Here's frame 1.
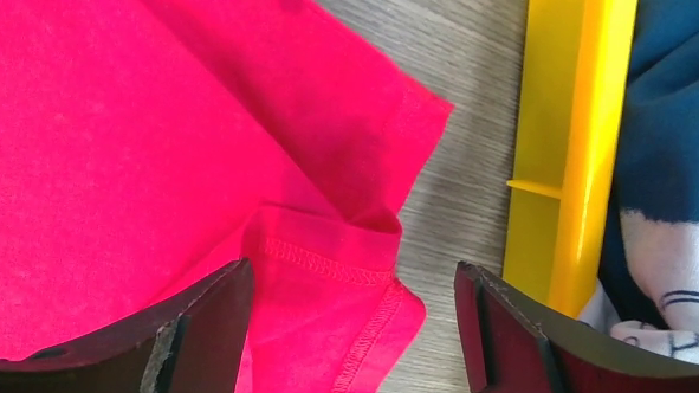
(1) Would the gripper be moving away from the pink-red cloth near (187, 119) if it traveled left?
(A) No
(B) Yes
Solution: A
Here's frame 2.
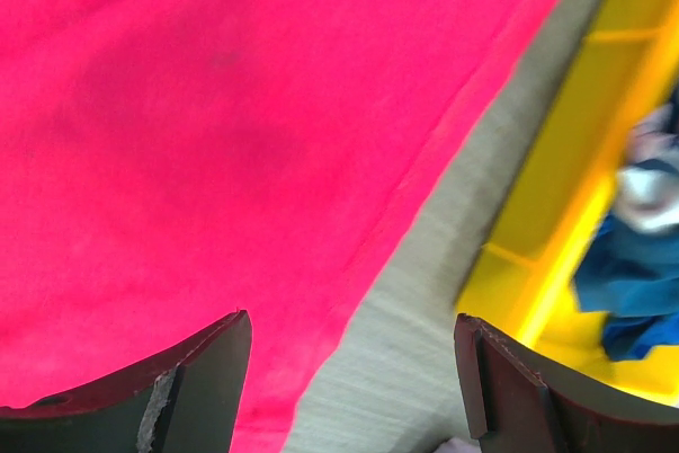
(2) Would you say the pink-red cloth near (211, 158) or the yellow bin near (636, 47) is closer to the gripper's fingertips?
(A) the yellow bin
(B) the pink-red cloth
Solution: B
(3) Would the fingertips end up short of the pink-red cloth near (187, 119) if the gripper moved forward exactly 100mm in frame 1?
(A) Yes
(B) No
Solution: B
